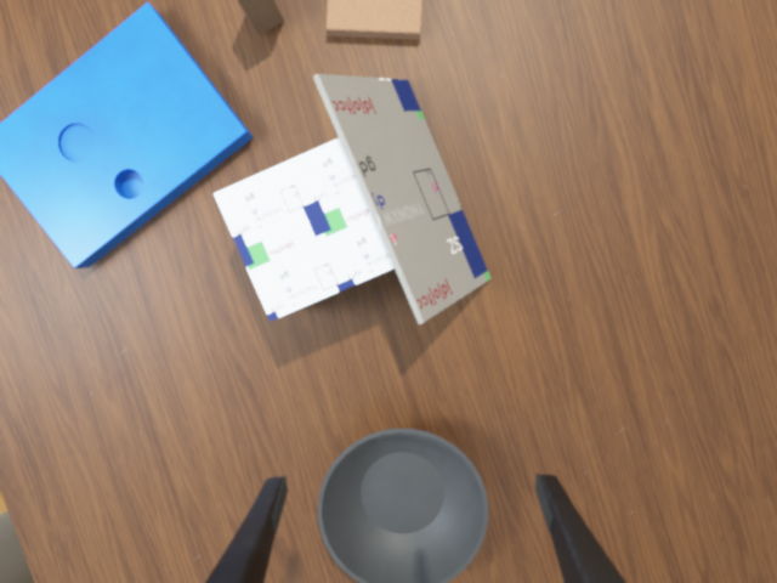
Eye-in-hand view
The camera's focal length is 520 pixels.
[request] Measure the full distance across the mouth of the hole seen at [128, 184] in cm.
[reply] 2.2
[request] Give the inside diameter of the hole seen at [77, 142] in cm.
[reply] 2.8
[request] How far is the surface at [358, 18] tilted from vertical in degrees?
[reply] 90
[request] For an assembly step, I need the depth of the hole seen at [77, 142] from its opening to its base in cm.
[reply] 0.3
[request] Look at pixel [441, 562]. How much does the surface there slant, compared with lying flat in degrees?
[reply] 57
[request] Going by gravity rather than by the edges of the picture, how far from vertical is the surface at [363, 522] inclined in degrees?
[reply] 56
